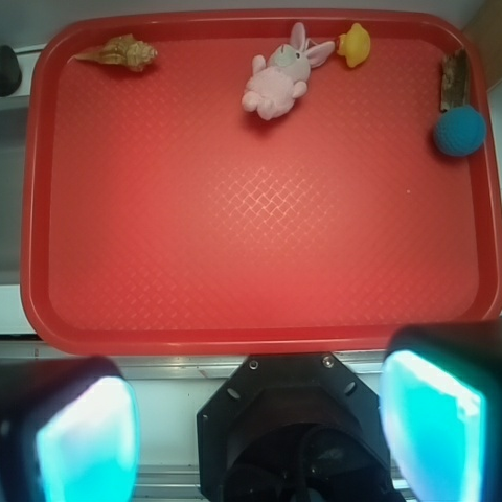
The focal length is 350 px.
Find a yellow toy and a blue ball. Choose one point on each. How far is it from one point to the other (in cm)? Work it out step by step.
Yellow toy: at (356, 44), depth ≈ 30.4 cm
Blue ball: at (460, 131), depth ≈ 29.2 cm
Gap in the image plane ≈ 12.1 cm
Depth gap = 30.4 - 29.2 = 1.2 cm
Distance = sqrt(gap in the image plane^2 + depth gap^2) = sqrt(12.1^2 + 1.2^2) = 12.2 cm
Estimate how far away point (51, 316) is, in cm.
28.8
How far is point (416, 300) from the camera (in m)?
0.30
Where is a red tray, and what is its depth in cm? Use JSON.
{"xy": [258, 340], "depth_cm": 28.0}
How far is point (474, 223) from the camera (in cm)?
30.6
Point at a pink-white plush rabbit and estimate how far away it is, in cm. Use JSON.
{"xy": [278, 80], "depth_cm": 27.4}
